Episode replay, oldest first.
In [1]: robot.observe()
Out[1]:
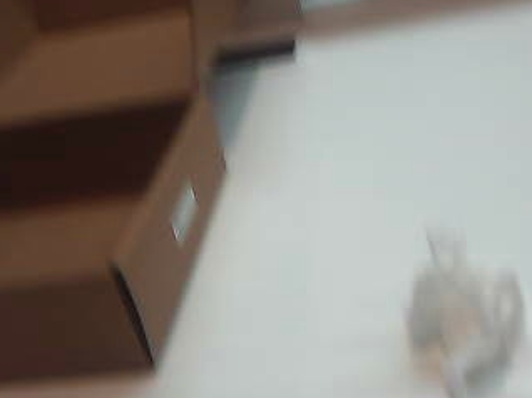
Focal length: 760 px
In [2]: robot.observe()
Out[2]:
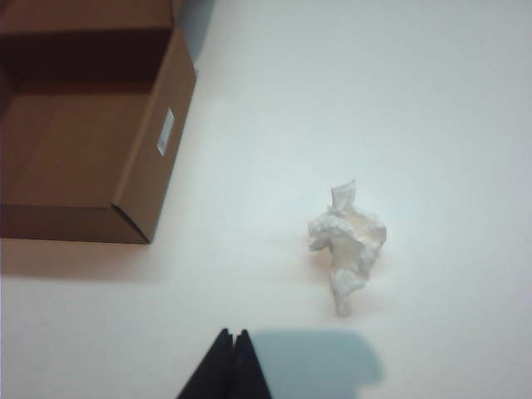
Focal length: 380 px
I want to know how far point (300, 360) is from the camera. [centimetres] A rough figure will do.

24

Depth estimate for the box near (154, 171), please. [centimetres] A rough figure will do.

29

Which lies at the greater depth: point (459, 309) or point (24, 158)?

point (24, 158)

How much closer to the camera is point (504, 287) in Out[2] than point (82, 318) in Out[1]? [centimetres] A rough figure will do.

10

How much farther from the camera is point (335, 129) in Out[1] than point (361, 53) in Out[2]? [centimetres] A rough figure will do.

16

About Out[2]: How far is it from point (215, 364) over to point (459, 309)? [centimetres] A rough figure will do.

22

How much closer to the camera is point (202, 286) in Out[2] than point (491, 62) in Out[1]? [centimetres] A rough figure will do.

31

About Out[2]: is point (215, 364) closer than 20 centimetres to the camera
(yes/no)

Yes

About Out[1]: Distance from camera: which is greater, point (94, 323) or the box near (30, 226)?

box near (30, 226)

